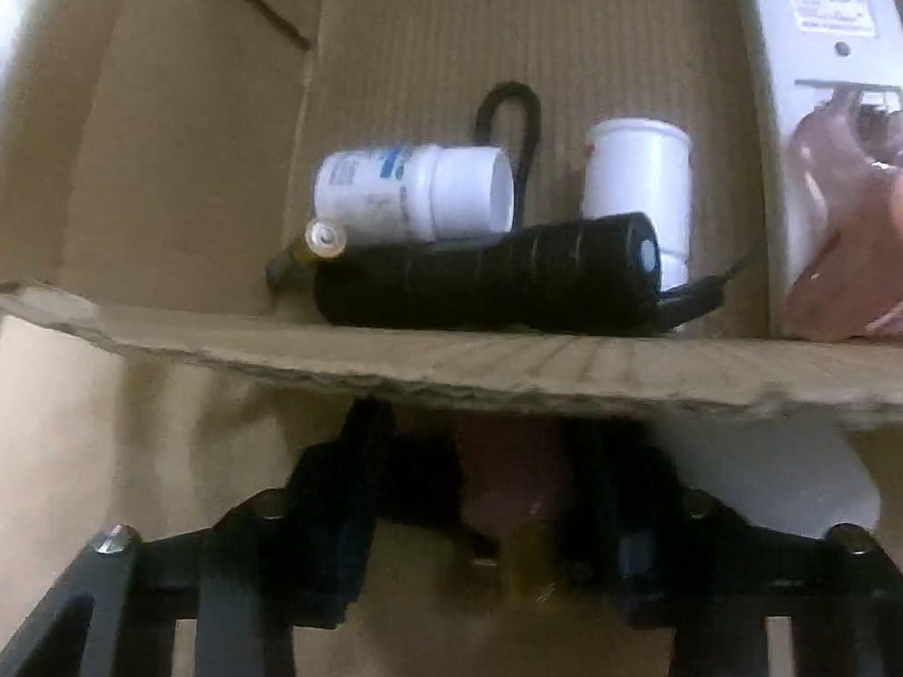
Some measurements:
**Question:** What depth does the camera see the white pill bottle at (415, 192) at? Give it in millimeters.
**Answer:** Roughly 131 millimeters from the viewpoint.

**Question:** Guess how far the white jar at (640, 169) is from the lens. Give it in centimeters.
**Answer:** The camera is 11.9 centimeters from the white jar at (640, 169).

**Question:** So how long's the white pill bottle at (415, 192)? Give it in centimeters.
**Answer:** I'd guess 5.1 centimeters.

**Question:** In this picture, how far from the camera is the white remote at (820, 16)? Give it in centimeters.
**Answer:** Around 11.5 centimeters.

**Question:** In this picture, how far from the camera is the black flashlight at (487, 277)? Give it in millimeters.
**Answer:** Looks like 115 millimeters.

